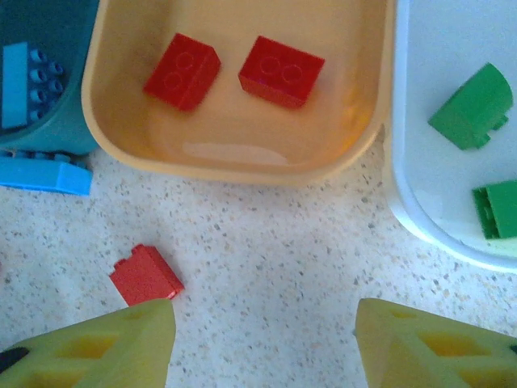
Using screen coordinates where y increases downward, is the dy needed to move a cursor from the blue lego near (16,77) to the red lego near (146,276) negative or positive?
positive
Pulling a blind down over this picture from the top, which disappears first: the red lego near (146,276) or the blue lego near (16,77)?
the blue lego
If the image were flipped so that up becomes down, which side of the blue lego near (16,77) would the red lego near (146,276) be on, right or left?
right
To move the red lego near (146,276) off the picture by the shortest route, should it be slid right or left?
left
